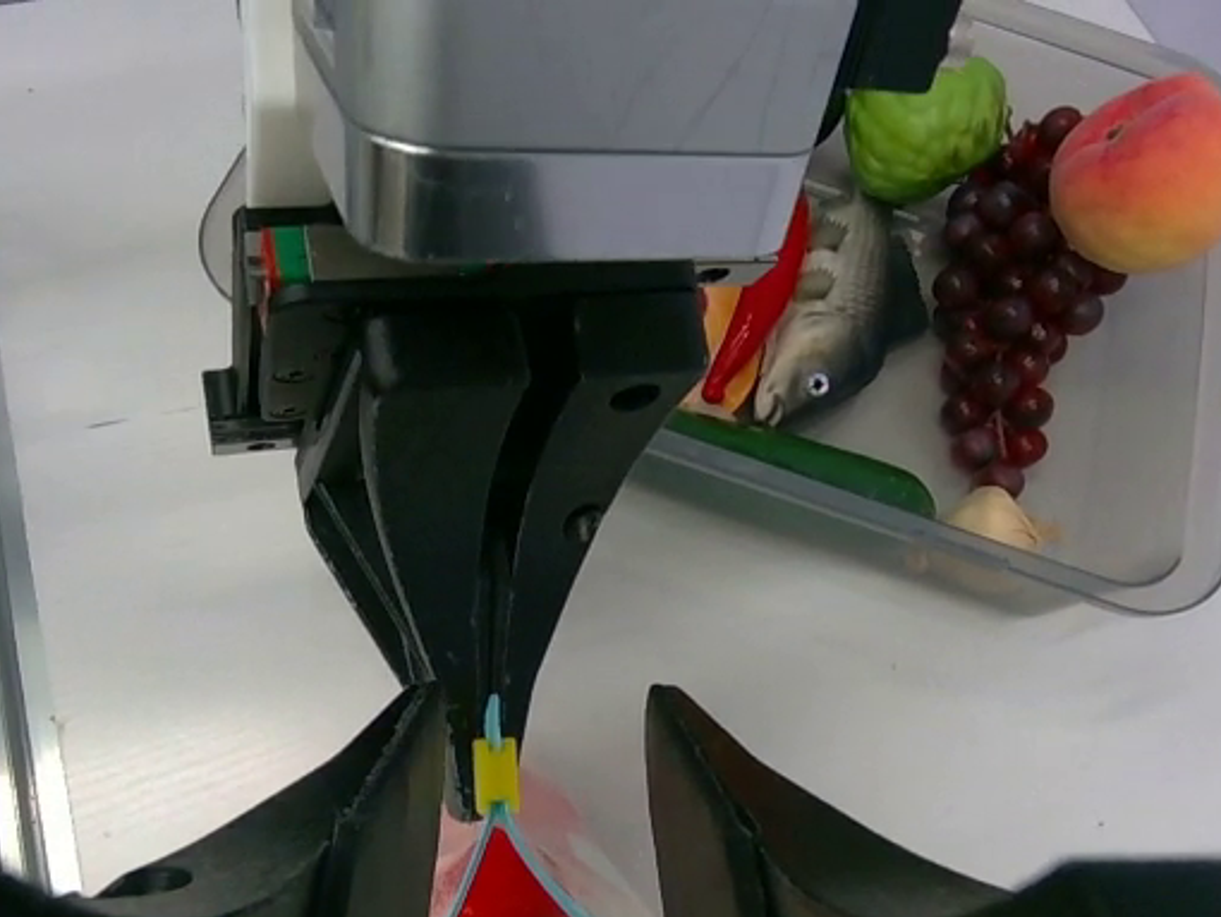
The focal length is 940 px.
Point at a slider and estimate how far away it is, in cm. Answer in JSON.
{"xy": [494, 774], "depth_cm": 18.7}
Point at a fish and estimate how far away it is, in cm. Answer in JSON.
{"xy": [831, 338], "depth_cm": 42.8}
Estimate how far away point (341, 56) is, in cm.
7.9
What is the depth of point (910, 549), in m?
0.415
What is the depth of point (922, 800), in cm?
40.1
